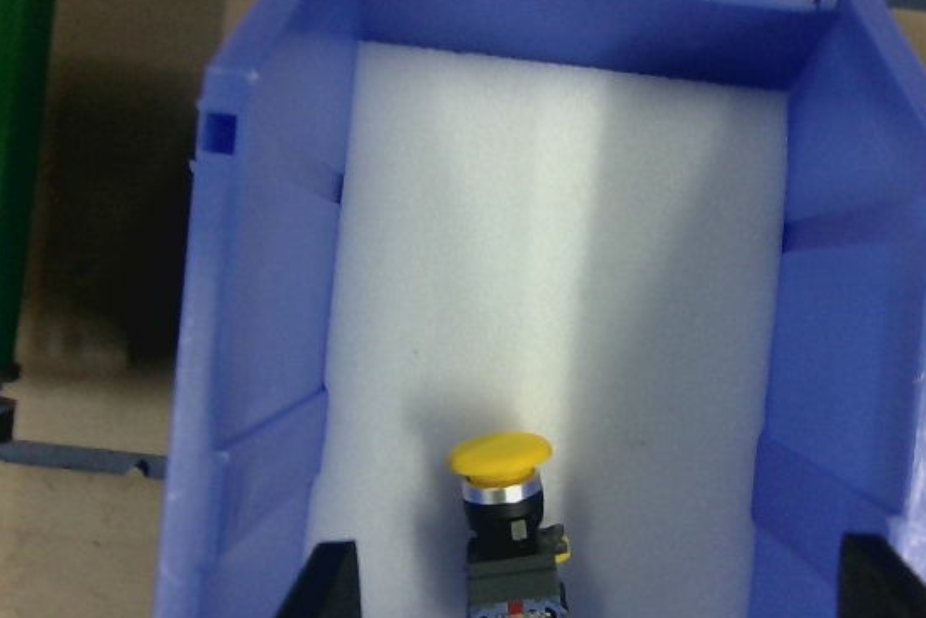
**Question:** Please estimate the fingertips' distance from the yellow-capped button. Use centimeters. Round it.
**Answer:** Around 13 centimeters, I'd say.

